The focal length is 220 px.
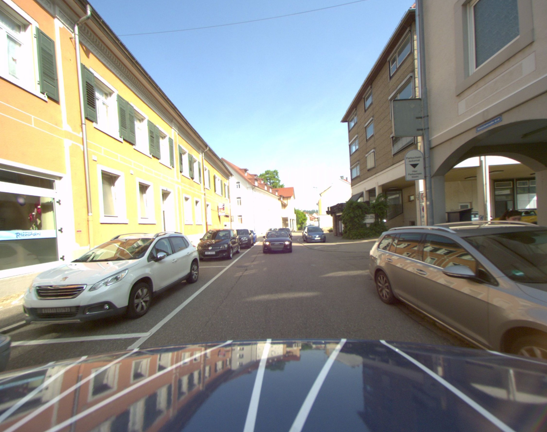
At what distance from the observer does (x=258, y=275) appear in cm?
776

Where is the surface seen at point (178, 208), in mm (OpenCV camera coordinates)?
(-5800, -444, 13362)

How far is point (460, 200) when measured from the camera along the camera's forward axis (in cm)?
2066

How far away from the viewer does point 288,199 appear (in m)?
61.8

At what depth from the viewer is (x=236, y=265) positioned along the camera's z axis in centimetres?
997

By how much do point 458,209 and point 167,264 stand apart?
2488 centimetres

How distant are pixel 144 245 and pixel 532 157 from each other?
10.0m

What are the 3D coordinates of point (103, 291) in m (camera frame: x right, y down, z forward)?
(-2.72, 1.20, 3.40)

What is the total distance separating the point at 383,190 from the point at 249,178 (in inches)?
915

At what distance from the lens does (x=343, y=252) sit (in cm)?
1307

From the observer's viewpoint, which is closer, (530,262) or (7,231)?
(530,262)

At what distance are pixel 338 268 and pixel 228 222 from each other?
20.2 meters

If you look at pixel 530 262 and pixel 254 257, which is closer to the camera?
pixel 530 262

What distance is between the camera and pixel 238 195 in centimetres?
3939

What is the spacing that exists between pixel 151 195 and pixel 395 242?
34.4 feet

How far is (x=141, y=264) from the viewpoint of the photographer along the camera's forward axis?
423cm

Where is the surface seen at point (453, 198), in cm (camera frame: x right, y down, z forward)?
(1638, -152, 2065)

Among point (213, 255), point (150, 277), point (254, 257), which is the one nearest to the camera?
point (150, 277)

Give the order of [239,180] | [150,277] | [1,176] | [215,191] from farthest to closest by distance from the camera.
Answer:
[239,180] > [215,191] > [1,176] > [150,277]

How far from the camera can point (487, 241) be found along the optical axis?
2830mm

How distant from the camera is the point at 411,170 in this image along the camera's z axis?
6.11 meters

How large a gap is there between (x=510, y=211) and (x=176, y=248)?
2819 centimetres

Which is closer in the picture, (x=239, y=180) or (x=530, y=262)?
(x=530, y=262)
